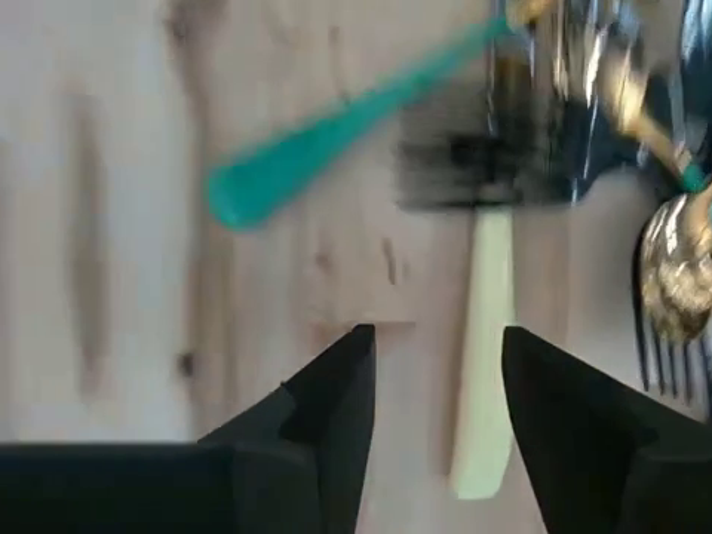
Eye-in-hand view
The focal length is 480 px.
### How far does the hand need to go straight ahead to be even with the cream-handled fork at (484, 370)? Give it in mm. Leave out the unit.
51

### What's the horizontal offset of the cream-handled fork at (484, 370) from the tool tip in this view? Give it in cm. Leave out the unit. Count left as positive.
-2.0

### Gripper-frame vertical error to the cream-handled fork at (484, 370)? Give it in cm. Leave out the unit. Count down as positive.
3.9

